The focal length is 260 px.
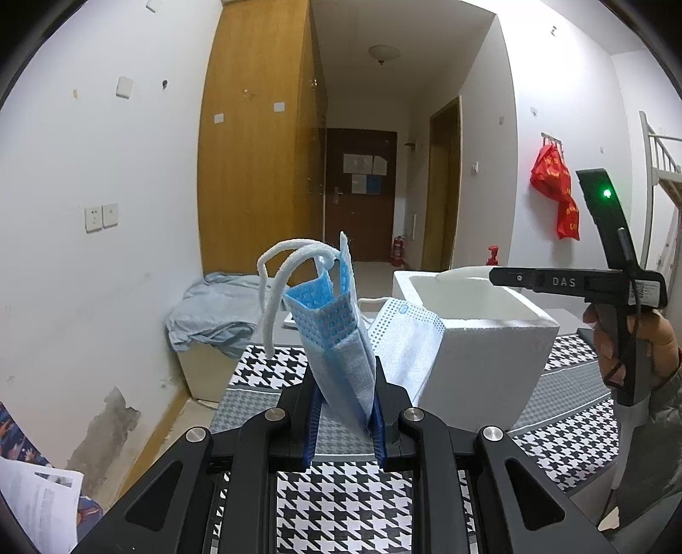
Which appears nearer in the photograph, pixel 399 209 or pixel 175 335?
pixel 175 335

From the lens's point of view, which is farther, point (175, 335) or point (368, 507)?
point (175, 335)

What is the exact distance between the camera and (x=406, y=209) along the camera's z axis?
365.5 cm

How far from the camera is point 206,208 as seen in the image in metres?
1.33

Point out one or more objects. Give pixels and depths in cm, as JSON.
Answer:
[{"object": "white foam box", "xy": [477, 336], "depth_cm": 21.8}]

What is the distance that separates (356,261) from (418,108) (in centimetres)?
250.9

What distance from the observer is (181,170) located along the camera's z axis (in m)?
1.08

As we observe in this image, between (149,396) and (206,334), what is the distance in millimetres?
426

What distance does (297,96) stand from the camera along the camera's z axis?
3.634 feet

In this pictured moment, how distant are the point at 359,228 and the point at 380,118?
5.834 ft

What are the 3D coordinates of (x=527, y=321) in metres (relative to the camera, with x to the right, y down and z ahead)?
(0.191, 0.026, 0.222)

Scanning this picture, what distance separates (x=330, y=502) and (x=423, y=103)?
3.69 meters

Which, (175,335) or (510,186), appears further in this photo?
(510,186)

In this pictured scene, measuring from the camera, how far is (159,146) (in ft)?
2.75

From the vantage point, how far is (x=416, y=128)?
2.93m

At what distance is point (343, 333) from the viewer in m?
0.07

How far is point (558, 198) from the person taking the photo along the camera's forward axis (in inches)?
44.14

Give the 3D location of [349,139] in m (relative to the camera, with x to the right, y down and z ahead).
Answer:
(0.099, -2.324, 3.392)
